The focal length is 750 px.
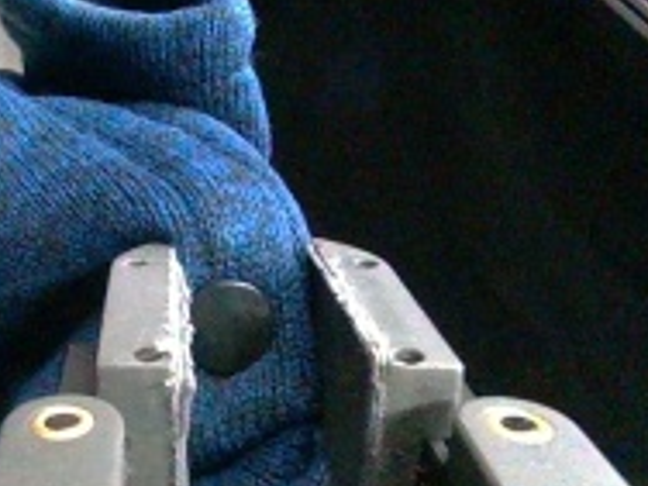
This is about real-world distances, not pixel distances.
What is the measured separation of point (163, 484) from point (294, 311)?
0.04 metres

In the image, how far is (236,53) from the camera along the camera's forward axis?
14.5 cm

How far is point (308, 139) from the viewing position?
5.604ft

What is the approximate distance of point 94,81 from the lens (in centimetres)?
15.1

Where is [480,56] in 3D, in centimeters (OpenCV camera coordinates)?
(29.2, -35.9, 153.3)

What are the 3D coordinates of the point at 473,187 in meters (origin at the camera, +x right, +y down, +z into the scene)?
(0.283, -0.108, 1.555)

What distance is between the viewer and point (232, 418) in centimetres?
10.6

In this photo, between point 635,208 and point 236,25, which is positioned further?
point 635,208

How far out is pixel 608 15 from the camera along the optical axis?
142.8 centimetres

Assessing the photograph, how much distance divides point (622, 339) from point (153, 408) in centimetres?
149.9

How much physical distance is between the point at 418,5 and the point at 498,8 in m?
0.16

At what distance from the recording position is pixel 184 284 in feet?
0.35

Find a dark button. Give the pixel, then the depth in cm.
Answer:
[232, 322], 10.9 cm

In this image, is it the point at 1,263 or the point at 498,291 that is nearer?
the point at 1,263

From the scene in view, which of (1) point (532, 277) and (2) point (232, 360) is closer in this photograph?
(2) point (232, 360)

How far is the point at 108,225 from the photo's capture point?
10.6cm

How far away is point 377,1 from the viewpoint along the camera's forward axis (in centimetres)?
162.9

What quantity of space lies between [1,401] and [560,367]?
58.81 inches
